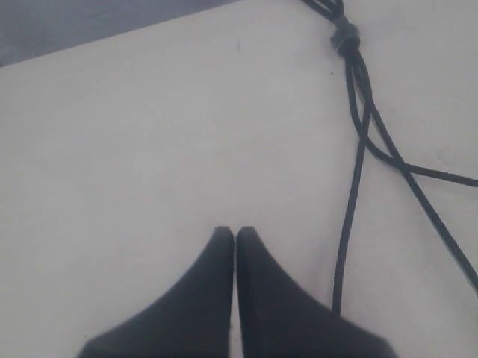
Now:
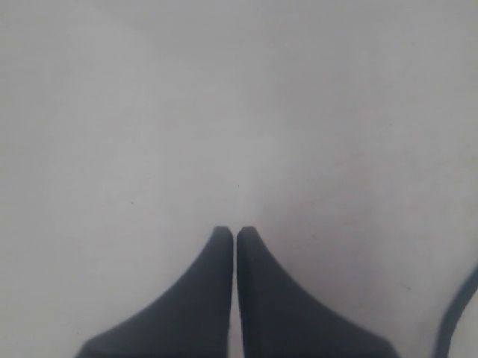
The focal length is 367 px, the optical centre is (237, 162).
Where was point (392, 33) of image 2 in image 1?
[276, 171]
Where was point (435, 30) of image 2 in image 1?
[303, 167]
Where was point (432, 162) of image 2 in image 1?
[317, 261]
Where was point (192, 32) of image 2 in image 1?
[134, 185]
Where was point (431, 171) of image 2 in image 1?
[317, 267]
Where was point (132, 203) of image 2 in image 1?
[86, 333]
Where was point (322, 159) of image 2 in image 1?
hidden
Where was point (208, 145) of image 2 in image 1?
[150, 271]
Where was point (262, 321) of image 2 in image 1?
on the gripper
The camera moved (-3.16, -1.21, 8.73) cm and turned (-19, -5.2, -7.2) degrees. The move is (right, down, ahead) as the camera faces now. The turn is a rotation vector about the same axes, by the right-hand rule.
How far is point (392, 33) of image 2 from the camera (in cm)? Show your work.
In image 1: (276, 171)
Lens distortion: small
With the camera's turn undone = (276, 171) rotated by (19, 5.2, 7.2) degrees = (319, 53)
Parallax in x = 319 - 392 = -73 px
Pixels from centre = 319 - 237 = 82 px
Depth = (focal length × move right - pixels from centre × move ahead) / parallax = (367 × (-3.16) - 82 × 8.73) / (-73) = (-1159.72 - 715.86) / (-73) = -1875.58 / (-73) = 25.7 cm
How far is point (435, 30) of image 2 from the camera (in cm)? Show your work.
In image 1: (303, 167)
Lens distortion: small
With the camera's turn undone = (303, 167) rotated by (19, 5.2, 7.2) degrees = (349, 52)
Parallax in x = 349 - 435 = -86 px
Pixels from centre = 349 - 237 = 112 px
Depth = (focal length × move right - pixels from centre × move ahead) / parallax = (367 × (-3.16) - 112 × 8.73) / (-86) = (-1159.72 - 977.76) / (-86) = -2137.48 / (-86) = 24.9 cm
